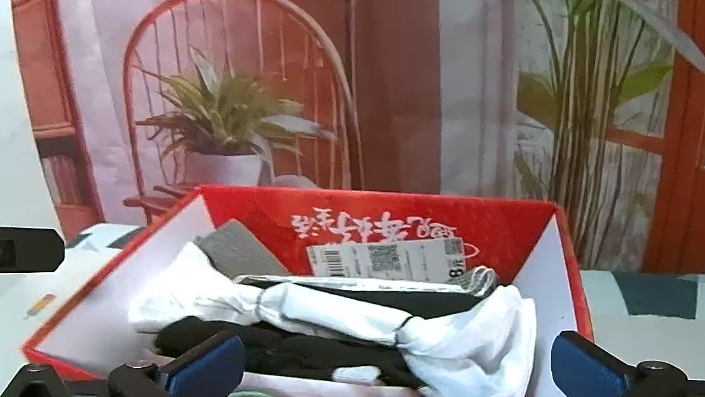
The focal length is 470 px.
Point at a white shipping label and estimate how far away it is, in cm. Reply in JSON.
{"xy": [386, 263], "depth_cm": 39.2}
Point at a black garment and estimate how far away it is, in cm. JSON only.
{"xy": [294, 348], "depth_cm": 26.3}
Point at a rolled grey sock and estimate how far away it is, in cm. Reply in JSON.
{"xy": [237, 247], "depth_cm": 37.7}
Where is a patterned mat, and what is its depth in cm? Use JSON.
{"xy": [659, 296], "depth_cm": 44.4}
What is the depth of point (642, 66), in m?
0.48
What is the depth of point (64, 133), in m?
0.77
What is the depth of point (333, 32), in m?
0.56
